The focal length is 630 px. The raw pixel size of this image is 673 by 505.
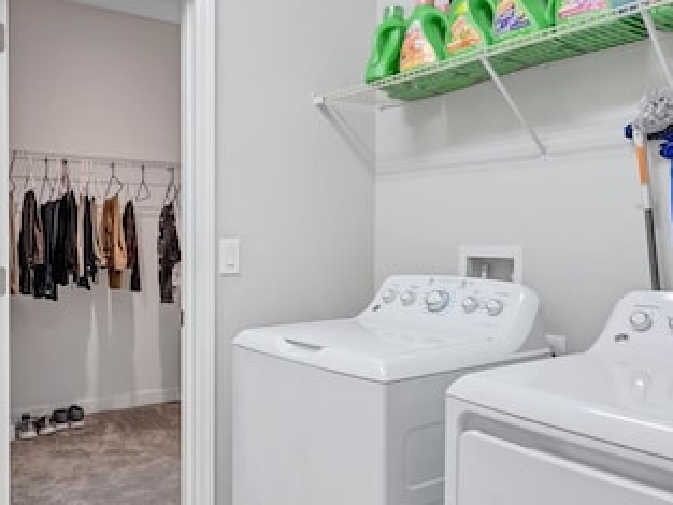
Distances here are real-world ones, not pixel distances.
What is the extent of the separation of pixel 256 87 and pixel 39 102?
2.40 m

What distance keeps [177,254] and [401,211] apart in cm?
242

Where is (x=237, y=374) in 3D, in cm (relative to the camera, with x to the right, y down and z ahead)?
(-29, 35, 179)

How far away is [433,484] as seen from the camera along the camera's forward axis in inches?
56.5

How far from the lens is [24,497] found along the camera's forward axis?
8.98 feet

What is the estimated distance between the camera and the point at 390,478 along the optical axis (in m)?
1.35

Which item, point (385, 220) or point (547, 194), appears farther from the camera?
point (385, 220)

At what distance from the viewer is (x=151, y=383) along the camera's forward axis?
4444mm

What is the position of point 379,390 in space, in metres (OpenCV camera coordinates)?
(0.09, 0.29, 1.34)

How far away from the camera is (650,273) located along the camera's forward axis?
1.65 meters

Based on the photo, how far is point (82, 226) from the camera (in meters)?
3.97

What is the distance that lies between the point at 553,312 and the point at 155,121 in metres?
3.34

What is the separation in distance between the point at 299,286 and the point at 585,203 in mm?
1008

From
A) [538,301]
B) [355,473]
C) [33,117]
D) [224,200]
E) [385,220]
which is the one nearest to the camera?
[355,473]

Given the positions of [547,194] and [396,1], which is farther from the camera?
[396,1]

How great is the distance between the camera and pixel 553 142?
1.90 meters

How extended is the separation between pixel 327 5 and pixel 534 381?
1.74 m

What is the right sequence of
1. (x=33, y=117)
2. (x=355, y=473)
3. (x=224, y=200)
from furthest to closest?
(x=33, y=117)
(x=224, y=200)
(x=355, y=473)

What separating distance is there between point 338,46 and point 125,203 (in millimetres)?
2415

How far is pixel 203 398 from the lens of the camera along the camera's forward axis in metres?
2.06

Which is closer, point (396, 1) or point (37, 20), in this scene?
point (396, 1)

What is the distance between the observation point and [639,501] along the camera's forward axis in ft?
3.00

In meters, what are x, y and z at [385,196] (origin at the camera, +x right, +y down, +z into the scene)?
(0.19, -0.22, 2.47)
